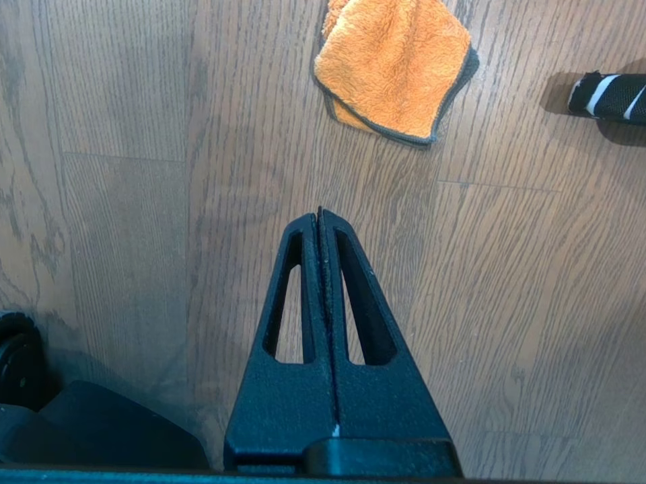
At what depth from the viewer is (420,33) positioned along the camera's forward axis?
37.4 cm

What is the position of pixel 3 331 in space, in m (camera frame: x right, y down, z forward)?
(-0.336, 0.094, 0.418)

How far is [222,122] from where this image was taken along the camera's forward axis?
16.34 inches

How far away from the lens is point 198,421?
54.0 centimetres

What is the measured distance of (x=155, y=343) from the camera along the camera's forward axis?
49.7cm

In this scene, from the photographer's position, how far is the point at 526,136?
0.443m

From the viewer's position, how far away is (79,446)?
35.6 cm

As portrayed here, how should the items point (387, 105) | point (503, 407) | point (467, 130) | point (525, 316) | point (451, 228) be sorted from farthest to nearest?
point (503, 407) → point (525, 316) → point (451, 228) → point (467, 130) → point (387, 105)

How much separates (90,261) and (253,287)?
0.184 m

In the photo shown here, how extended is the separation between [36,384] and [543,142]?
0.610 meters

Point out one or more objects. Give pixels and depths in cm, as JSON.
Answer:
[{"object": "cloth", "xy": [394, 67], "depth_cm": 37.4}]

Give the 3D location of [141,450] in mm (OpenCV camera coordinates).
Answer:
(-203, 232, 459)

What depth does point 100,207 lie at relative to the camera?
1.434 ft

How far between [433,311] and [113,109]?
1.322ft

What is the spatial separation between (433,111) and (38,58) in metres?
0.377

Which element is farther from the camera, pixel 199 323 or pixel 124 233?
pixel 199 323

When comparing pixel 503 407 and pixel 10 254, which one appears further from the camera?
pixel 503 407

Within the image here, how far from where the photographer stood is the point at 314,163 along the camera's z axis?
43.5 centimetres
